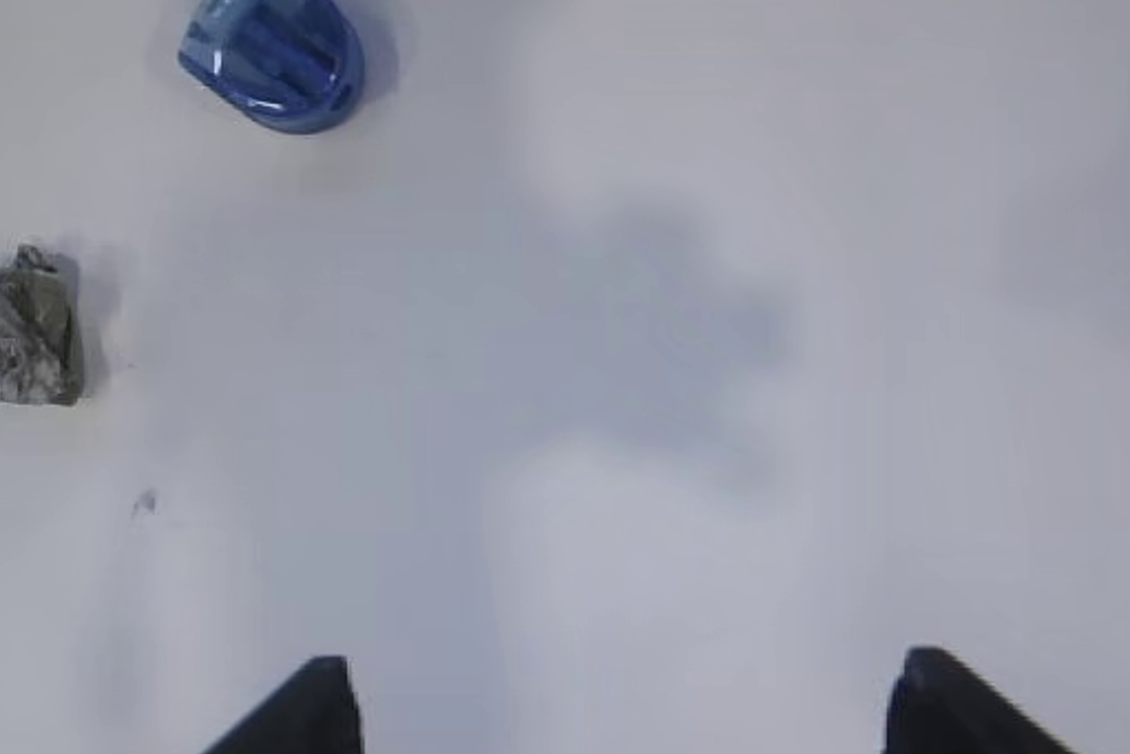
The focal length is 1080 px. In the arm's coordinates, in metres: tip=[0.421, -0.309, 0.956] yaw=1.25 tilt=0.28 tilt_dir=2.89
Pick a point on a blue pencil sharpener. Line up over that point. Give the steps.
Blue pencil sharpener: pixel (273, 45)
Where the gripper would land: (619, 457)
Gap right in the picture ≈ -0.083 m
Gap up in the picture ≈ 0.102 m
Picture right, in the arm's axes = (cos(yaw), sin(yaw)) = (cos(1.25), sin(1.25)) = (0.315, 0.949)
Picture up, in the arm's axes = (-sin(yaw), cos(yaw)) = (-0.949, 0.315)
Move = gap right × picture right + gap up × picture up = -0.083 × (0.315, 0.949) + 0.102 × (-0.949, 0.315) = (-0.123, -0.047) m
Goal = tip + move = (0.421, -0.309) + (-0.123, -0.047) = (0.298, -0.356) m
Distance to move = √((-0.123)² + (-0.047)²) = 0.132 m
Lined up to begin with (within 0.02 m)? 0.132 ≥ 0.02, so no
